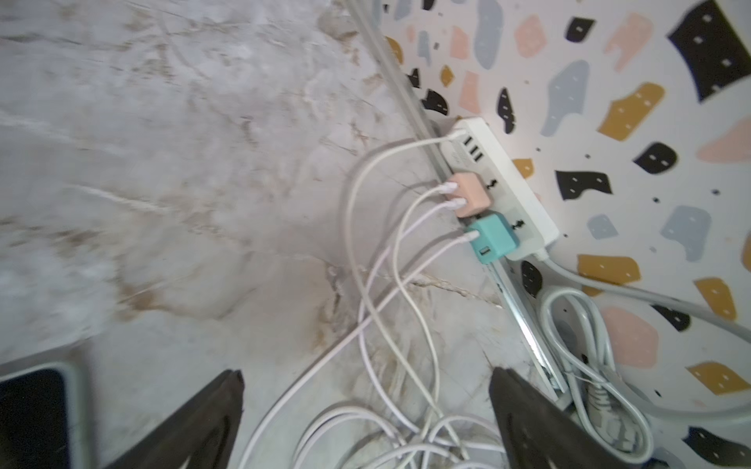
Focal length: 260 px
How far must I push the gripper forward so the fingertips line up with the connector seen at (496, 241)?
Approx. 171 millimeters.
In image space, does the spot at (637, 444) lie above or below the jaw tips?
Below.
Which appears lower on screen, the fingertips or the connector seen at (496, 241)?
The fingertips.
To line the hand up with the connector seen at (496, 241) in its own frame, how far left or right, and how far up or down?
125 millimeters right; 37 millimeters down.
